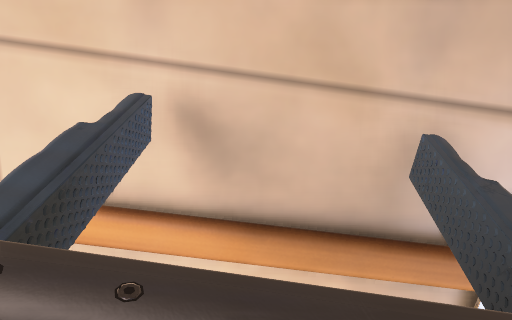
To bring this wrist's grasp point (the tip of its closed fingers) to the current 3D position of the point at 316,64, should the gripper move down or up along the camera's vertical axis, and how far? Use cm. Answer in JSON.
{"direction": "up", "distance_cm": 3.9}

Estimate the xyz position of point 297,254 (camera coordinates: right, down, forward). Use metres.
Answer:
(0.025, 0.057, 0.258)

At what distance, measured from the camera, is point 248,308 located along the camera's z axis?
71mm

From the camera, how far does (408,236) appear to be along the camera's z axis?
10.41 inches

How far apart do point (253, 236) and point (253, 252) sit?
1.1 cm

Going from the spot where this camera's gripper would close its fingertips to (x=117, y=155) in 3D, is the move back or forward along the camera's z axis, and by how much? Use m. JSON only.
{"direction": "back", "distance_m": 0.043}

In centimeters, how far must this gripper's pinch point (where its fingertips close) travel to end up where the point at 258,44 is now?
5.3

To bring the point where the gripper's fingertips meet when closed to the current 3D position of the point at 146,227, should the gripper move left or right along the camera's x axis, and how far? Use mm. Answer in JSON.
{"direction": "left", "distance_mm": 79}

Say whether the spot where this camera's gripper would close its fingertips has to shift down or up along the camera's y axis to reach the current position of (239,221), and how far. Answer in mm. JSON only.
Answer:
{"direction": "down", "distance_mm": 49}

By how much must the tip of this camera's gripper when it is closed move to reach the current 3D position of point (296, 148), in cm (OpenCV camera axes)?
(1.0, 0.5, 3.7)

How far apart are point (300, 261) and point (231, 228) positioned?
4.7 cm

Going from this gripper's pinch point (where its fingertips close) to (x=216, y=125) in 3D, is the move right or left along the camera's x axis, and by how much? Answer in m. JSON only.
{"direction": "left", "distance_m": 0.036}

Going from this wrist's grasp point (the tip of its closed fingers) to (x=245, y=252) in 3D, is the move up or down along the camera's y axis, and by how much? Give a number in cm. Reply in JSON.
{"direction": "down", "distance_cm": 6.8}

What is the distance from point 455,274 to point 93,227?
0.221 m

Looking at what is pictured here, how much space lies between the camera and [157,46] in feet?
0.741

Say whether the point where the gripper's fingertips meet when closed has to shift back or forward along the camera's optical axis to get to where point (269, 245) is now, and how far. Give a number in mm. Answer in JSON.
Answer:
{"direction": "forward", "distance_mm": 49}

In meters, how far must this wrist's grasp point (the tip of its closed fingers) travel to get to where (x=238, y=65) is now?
0.049

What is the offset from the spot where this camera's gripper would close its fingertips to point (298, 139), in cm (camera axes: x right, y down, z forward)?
(1.1, 0.0, 3.5)

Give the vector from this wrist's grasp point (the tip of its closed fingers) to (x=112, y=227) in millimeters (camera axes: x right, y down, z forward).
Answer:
(-100, 52, 51)

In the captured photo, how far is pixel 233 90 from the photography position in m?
0.233
